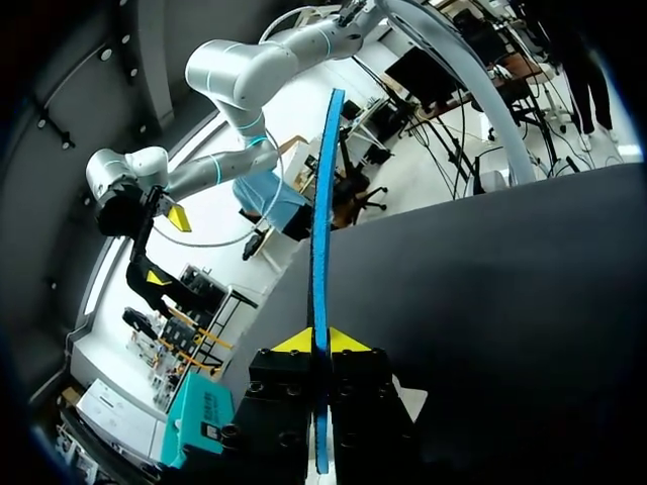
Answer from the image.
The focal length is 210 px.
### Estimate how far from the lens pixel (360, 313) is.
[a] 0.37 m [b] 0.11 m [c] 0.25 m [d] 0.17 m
[a]

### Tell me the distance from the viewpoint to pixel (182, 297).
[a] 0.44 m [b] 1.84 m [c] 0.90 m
[b]

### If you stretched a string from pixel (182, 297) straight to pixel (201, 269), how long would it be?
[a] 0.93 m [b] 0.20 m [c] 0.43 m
[a]

